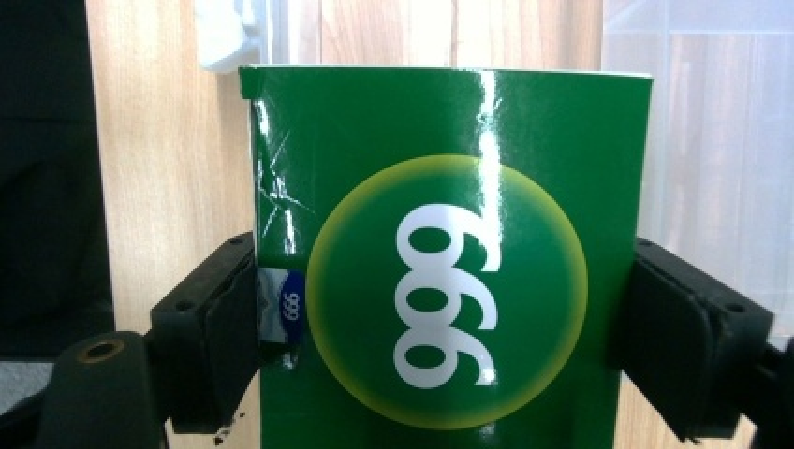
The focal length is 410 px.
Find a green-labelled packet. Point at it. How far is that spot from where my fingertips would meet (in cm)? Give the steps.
Where the fingertips would meet: at (428, 255), depth ≈ 11.2 cm
Green-labelled packet: at (448, 176), depth ≈ 7.7 cm
Ahead = object depth − fingertip depth = 7.7 − 11.2 = -3.5 cm
Right of the fingertips ≈ 0.1 cm
Down from the fingertips ≈ -1.7 cm
Distance = √(ahead² + right² + down²) = √((-3.5)² + 0.1² + (-1.7)²) = 3.9 cm
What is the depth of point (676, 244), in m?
0.25
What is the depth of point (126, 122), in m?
0.23
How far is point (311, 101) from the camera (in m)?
0.07
